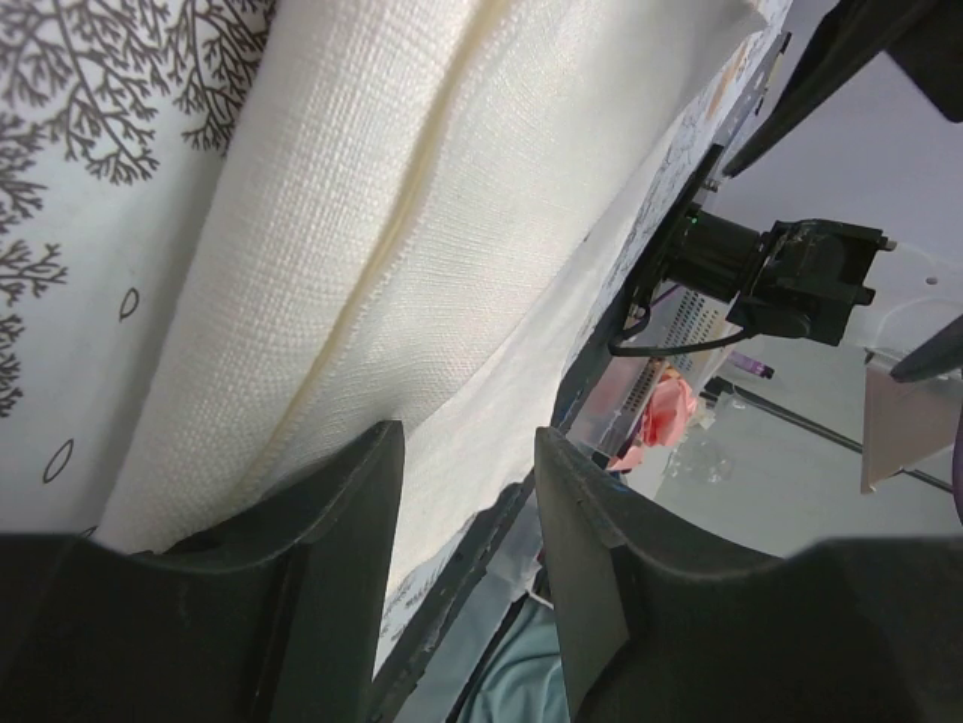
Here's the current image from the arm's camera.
Relative to the jaws, the side-to-side position of the cloth at (388, 264) is 0.011 m to the left.
